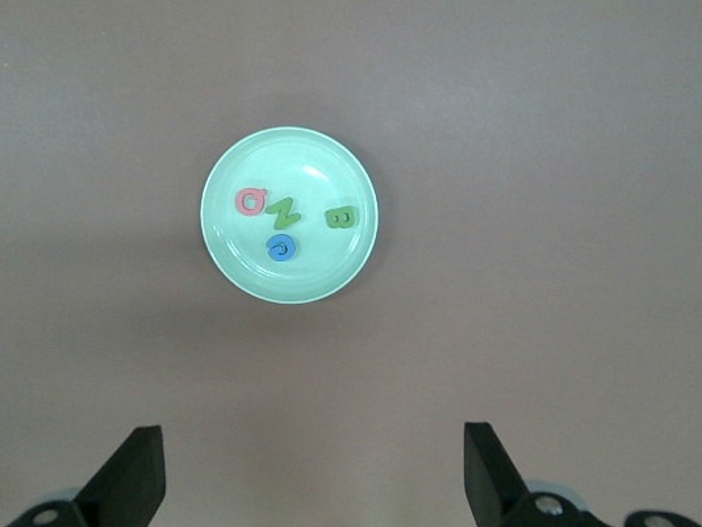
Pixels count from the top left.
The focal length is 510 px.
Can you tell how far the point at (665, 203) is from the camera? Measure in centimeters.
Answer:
58.0 cm.
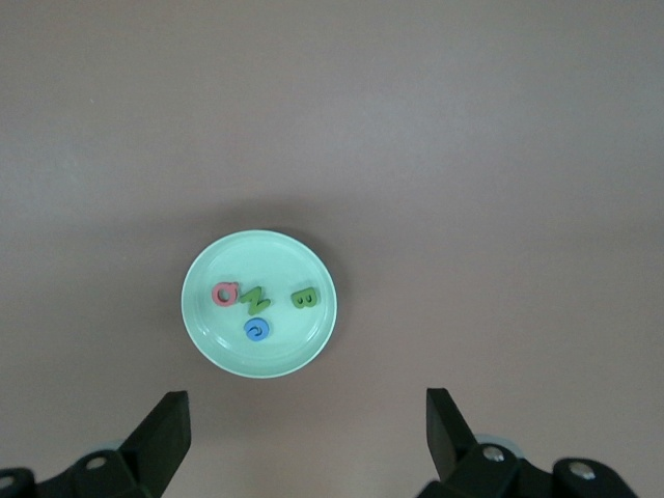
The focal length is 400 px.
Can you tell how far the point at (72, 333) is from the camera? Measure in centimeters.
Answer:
54.1 cm.
